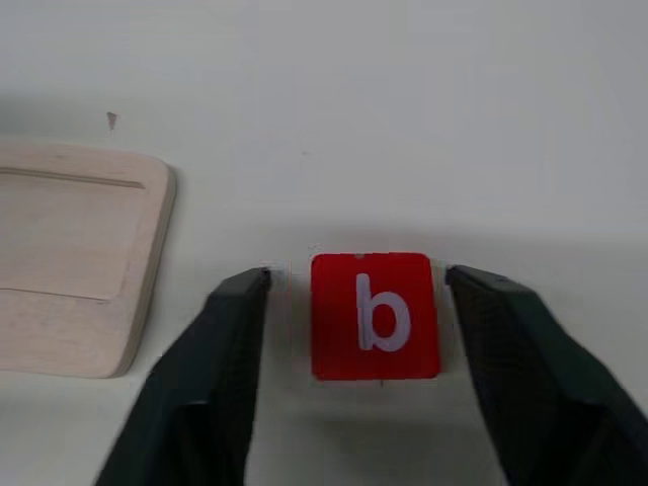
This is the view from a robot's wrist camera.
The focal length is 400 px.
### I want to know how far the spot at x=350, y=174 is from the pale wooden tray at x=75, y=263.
About 8.0cm

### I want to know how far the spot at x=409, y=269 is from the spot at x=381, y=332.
About 1.8cm

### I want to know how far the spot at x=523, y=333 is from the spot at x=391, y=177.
About 6.1cm

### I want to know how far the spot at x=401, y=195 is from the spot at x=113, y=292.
About 8.3cm

